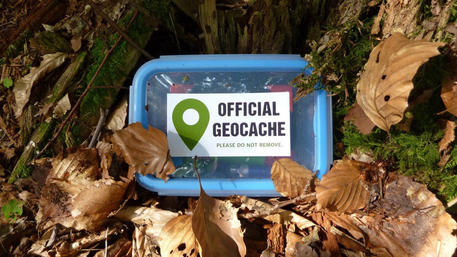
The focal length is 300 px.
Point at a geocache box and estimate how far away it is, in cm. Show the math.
Position in the image: (230, 120)
Endpoints: (130, 110), (332, 132)
Span in pixels = √((332 − 130)² + (132 − 110)²) = 203 px
Real span ≈ 20.0 cm
Distance from the camera = focal length × real span / span in pixels = 300 × 20.0 / 203 = 29.6 cm
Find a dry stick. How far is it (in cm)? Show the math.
Position in the image: (82, 94)
Endpoints: (30, 163), (137, 11)
Span in pixels = √((137 − 30)² + (163 − 11)²) = 186 px
Real span ≈ 19.0 cm
Distance from the camera = focal length × real span / span in pixels = 300 × 19.0 / 186 = 30.6 cm
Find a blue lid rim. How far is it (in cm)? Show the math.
Position in the image: (226, 66)
Endpoints: (129, 110), (330, 123)
Span in pixels = √((330 − 129)² + (123 − 110)²) = 201 px
Real span ≈ 20.0 cm
Distance from the camera = focal length × real span / span in pixels = 300 × 20.0 / 201 = 29.9 cm
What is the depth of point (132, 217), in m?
0.301
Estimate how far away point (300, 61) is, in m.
0.292
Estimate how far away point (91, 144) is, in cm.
31.0
